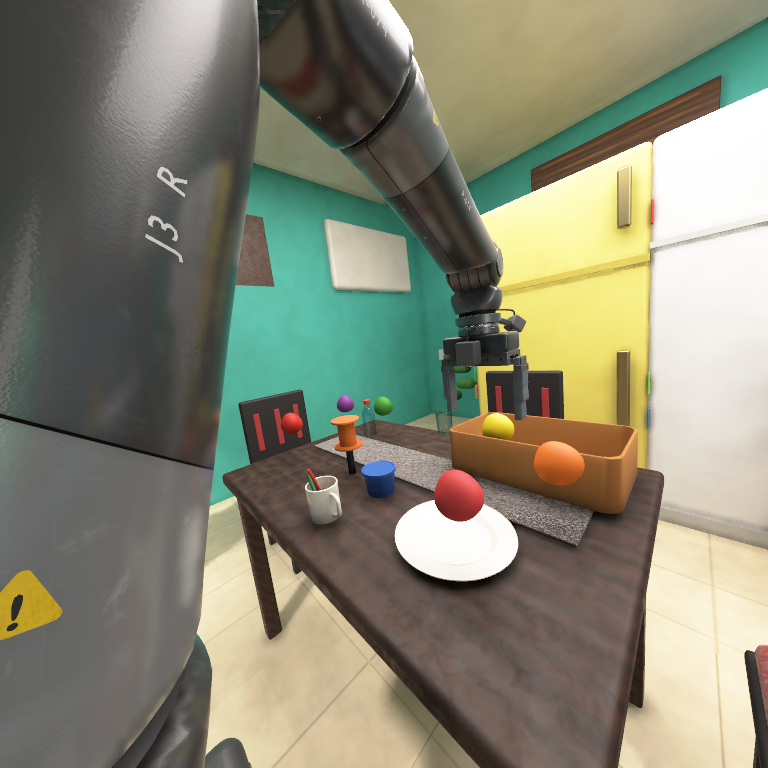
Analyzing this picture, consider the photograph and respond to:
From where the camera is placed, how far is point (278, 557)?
1.71m

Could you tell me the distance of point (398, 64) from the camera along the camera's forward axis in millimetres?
182

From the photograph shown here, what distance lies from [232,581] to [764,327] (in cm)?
290.4

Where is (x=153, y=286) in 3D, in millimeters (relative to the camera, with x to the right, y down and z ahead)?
(-55, -23, 68)

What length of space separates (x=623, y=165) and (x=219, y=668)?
9.920ft

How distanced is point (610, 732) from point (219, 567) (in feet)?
6.50

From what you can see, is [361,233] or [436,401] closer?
[361,233]

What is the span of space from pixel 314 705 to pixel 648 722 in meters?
1.04

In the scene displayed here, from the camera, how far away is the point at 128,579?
6.2 centimetres

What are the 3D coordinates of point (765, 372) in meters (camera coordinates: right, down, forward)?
(1.743, -0.053, 1.289)

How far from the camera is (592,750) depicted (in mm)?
296

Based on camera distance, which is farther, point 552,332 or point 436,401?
point 436,401

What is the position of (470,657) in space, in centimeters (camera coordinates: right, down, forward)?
(12.1, 38.2, 39.4)

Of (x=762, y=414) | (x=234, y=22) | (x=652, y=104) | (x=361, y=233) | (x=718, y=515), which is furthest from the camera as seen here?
(x=361, y=233)

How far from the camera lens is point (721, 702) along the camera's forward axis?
0.86 meters

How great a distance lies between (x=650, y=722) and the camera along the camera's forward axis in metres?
0.84

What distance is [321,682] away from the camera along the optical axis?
104.1cm

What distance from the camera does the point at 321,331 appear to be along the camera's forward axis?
310.1cm

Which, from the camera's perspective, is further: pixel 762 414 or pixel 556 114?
pixel 556 114

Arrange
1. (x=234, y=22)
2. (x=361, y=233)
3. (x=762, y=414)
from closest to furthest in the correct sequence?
(x=234, y=22) < (x=762, y=414) < (x=361, y=233)

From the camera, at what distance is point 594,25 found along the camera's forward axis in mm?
1731

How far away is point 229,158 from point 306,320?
3.05 meters

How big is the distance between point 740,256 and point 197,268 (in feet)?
6.98
